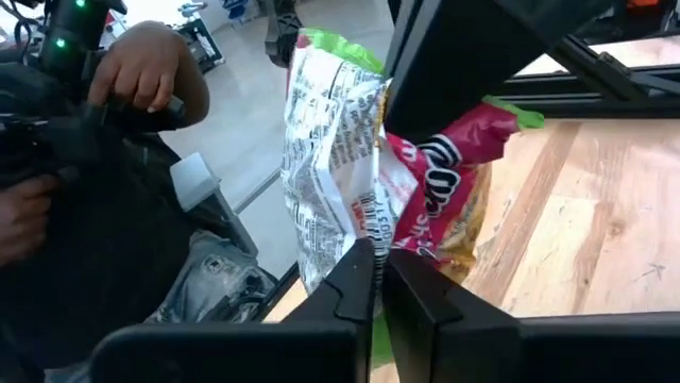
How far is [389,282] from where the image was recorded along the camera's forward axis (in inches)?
3.45

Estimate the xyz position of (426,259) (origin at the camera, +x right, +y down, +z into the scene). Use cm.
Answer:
(2.6, 2.1, 10.7)

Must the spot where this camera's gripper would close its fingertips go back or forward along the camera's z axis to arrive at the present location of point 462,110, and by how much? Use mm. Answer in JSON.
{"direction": "back", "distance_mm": 22}

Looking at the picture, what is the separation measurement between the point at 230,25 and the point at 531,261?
603.5cm

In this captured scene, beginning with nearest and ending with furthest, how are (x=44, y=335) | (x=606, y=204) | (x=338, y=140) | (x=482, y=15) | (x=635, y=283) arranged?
(x=482, y=15) → (x=338, y=140) → (x=635, y=283) → (x=606, y=204) → (x=44, y=335)

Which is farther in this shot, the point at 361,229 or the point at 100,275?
the point at 100,275

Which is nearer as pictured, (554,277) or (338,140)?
(338,140)

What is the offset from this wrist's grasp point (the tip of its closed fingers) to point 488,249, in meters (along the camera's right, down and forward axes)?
(0.112, 0.029, 0.178)

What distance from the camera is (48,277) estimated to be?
0.492 meters

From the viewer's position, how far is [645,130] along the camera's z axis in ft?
1.046

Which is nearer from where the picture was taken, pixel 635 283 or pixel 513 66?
pixel 513 66

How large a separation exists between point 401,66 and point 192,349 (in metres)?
0.075

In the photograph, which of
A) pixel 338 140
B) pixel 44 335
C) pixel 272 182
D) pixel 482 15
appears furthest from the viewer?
pixel 272 182

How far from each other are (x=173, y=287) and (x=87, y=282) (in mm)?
139

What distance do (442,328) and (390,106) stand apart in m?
0.056

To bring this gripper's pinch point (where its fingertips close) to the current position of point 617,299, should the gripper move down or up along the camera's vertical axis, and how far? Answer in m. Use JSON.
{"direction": "down", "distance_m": 0.051}

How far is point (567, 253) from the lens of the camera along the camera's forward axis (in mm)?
258

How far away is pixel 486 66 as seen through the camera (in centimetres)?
7.7

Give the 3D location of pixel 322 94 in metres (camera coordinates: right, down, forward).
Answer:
(-0.006, -0.031, 0.107)

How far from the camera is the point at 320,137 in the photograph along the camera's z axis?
106mm

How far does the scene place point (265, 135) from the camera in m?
2.892

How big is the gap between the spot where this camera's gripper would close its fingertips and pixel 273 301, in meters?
0.253

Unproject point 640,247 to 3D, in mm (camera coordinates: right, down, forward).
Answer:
(212, 39, 242)

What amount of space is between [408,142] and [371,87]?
1.8 cm

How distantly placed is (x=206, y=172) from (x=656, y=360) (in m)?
0.898

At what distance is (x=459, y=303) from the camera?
64 millimetres

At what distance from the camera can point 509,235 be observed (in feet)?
0.952
